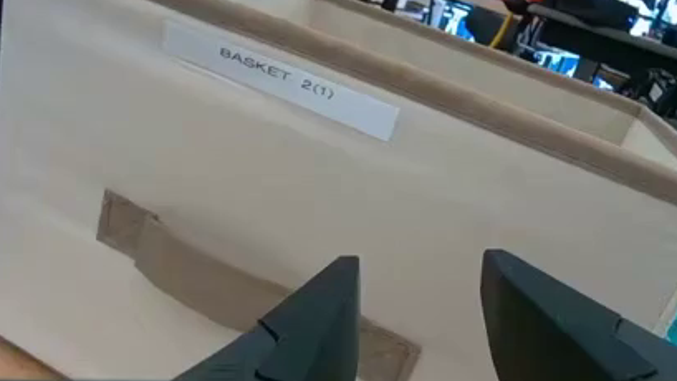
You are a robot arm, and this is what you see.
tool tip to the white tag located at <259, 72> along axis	99 millimetres
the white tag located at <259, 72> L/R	left
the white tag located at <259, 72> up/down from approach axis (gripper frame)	28 millimetres up
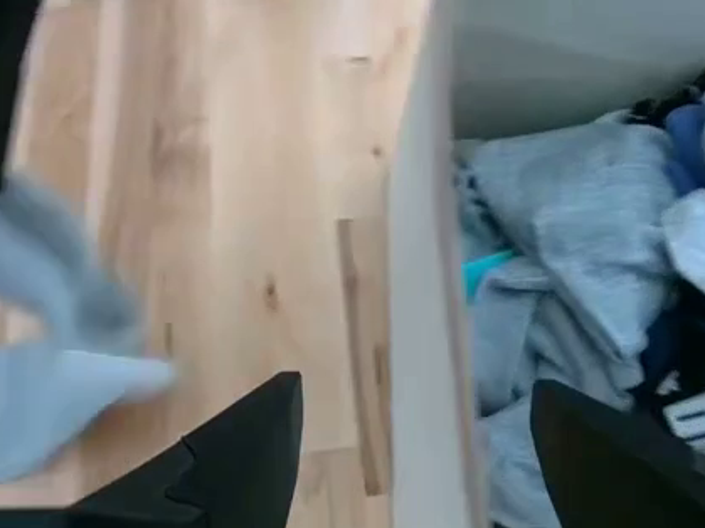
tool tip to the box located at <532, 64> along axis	264 millimetres
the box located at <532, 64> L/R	right
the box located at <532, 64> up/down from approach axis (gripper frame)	77 millimetres up
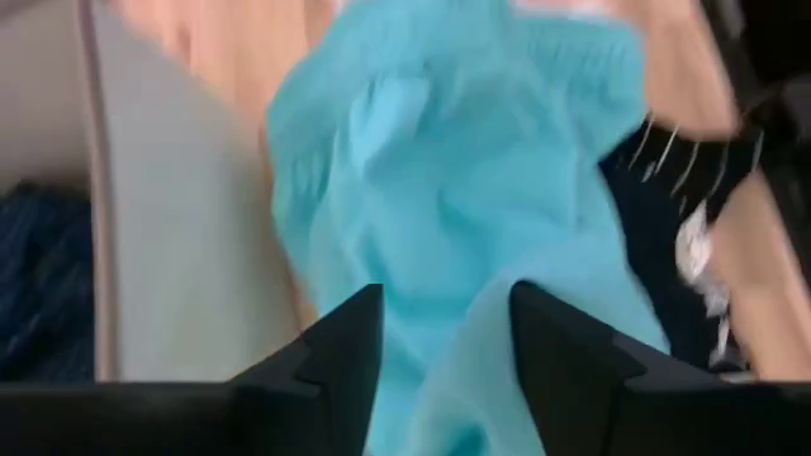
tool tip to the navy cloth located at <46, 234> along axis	220 millimetres
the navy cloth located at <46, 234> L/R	left
